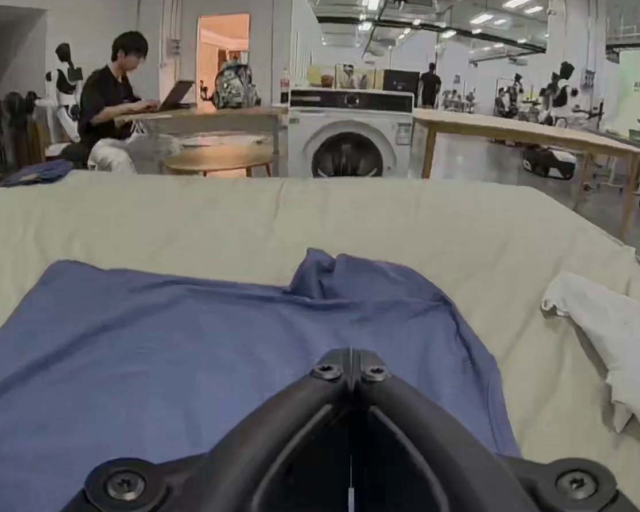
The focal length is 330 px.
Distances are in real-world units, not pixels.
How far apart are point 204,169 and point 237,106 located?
0.385 metres

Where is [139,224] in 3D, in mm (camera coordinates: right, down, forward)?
(-404, -58, 660)

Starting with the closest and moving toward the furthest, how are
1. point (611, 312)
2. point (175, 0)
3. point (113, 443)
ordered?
point (113, 443) < point (611, 312) < point (175, 0)

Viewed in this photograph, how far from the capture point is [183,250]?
0.575 meters

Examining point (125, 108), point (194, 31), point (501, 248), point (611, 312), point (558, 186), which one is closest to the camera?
point (611, 312)

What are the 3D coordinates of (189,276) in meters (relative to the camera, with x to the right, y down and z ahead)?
(-0.210, 0.037, 0.503)

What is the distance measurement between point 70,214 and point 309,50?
313.41 inches

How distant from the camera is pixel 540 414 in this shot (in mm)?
269

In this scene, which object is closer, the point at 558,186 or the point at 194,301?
the point at 194,301

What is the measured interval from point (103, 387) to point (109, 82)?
1.970 meters

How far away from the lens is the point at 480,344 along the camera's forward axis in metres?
0.346

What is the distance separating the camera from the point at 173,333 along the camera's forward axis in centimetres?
39.7

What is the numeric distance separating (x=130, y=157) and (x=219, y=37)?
600.7cm

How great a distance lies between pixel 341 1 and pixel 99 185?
874.7 cm

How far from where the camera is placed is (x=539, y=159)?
3.350 metres

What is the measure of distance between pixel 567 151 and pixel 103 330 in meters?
4.928

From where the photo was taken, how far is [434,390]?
0.321 metres

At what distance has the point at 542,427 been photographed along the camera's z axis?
0.836ft

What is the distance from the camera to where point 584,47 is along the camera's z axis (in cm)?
391.1

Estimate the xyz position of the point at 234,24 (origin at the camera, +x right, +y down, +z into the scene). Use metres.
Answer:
(-1.869, -4.606, 5.381)

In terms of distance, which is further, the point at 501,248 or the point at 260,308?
the point at 501,248

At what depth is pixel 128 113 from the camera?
1544 mm

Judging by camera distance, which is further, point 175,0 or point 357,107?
point 175,0
